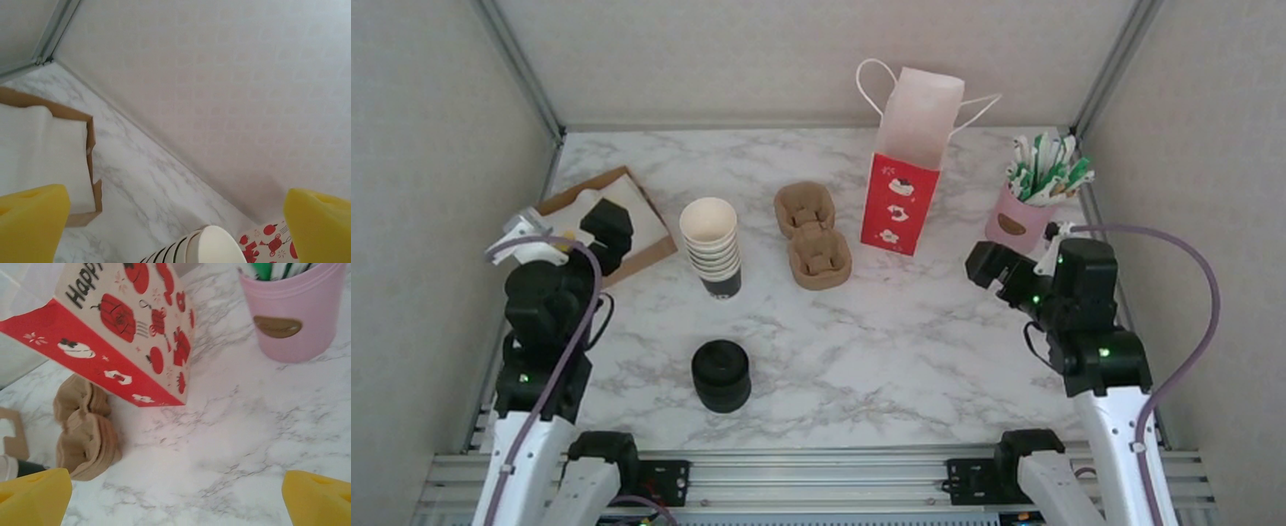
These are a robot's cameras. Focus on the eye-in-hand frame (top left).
Operator: The napkin tray at 44,148 is to the right of the end effector, true? (Y/N)
Robot: N
Operator: How much approach distance remains between the fingertips and the napkin tray at 44,148, in inches? A rough figure will do. Tell me briefly.
Robot: 9 inches from the fingertips.
